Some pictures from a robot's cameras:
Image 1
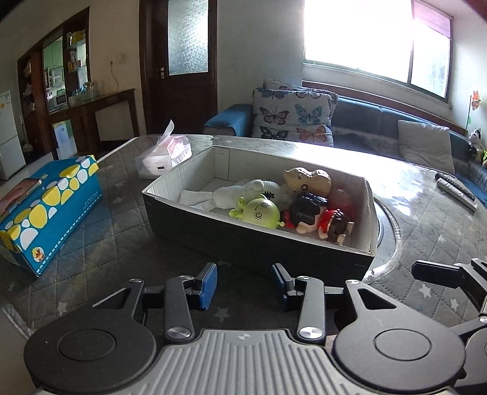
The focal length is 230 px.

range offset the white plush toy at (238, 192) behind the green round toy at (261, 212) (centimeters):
5
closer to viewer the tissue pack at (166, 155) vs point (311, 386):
point (311, 386)
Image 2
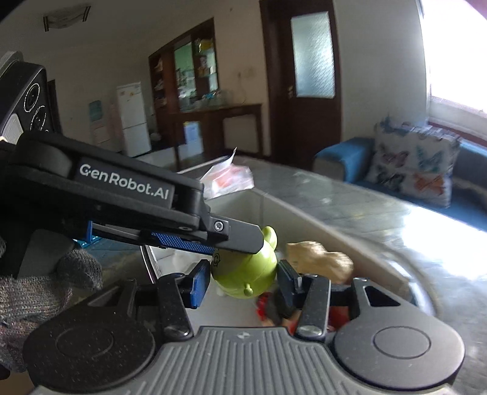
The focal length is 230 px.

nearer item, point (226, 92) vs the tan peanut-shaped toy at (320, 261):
tan peanut-shaped toy at (320, 261)
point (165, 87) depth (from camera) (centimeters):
365
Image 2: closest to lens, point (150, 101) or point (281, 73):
point (281, 73)
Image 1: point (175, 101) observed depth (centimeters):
218
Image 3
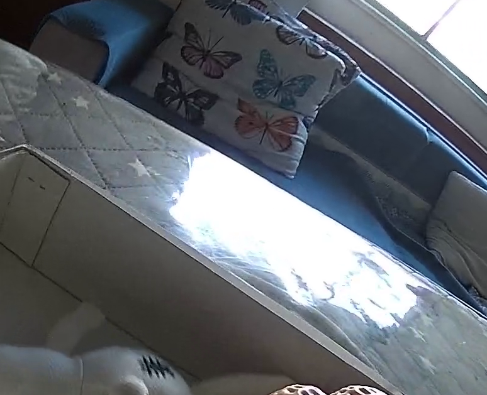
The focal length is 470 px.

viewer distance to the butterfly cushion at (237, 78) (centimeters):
151
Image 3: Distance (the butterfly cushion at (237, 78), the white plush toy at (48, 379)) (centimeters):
142
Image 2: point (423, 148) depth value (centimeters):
107
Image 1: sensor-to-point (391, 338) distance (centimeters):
5
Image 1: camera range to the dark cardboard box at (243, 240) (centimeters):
23
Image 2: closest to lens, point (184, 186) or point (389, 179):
point (184, 186)
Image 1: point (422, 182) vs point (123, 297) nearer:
point (123, 297)
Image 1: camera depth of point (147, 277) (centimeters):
25
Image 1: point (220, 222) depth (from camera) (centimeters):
23
